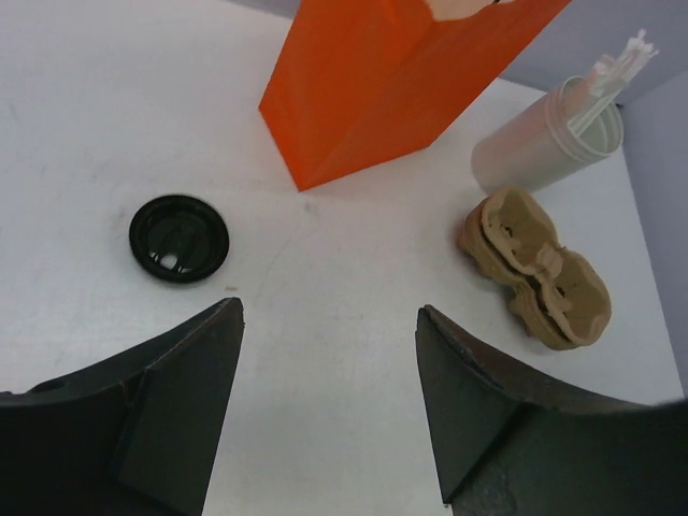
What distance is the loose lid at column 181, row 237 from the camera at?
41.1 cm.
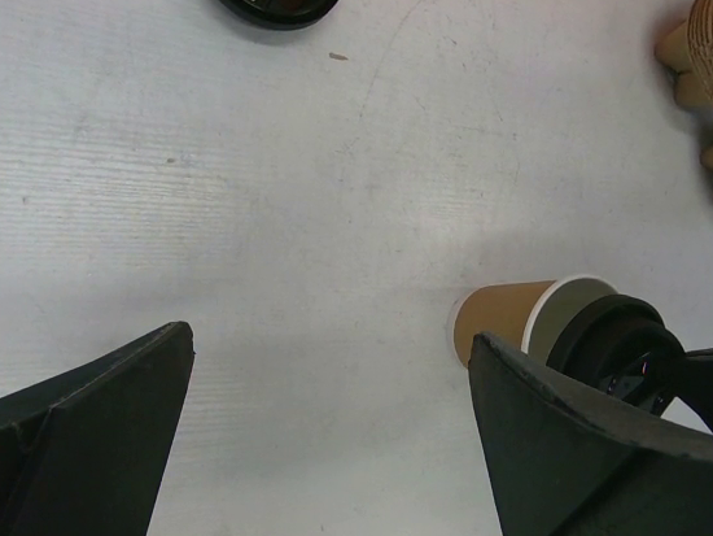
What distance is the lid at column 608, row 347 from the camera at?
25.3 cm.
